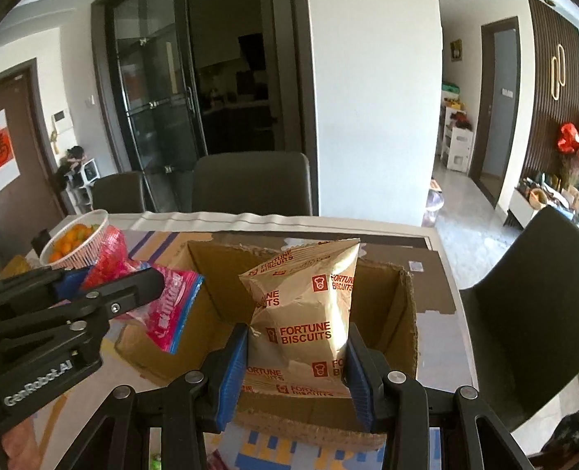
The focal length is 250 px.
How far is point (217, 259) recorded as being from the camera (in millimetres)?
266

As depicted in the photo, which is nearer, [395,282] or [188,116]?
[395,282]

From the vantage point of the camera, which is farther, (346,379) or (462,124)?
(462,124)

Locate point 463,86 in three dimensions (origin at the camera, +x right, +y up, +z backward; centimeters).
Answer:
(238.9, 217.1, -246.9)

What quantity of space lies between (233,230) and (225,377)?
1.666 ft

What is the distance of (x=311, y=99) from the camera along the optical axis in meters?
1.087

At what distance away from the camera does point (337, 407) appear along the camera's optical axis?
0.232 meters

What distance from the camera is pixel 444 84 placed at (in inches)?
107.43

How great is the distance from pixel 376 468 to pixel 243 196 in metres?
0.684

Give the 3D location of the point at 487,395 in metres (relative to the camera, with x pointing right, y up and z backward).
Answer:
(0.458, -0.353, -0.354)

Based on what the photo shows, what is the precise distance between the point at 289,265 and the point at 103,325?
88mm

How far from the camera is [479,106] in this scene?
7.026 ft

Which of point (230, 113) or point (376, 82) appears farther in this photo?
point (230, 113)

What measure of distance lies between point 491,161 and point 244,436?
3588mm

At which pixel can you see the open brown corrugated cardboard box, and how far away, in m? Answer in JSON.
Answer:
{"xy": [403, 326], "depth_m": 0.183}

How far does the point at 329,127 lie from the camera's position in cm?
115.2

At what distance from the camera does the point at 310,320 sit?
9.4 centimetres

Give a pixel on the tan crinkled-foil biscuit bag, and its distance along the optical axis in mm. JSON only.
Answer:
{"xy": [305, 318], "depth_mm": 94}

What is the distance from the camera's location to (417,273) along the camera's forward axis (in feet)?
1.322
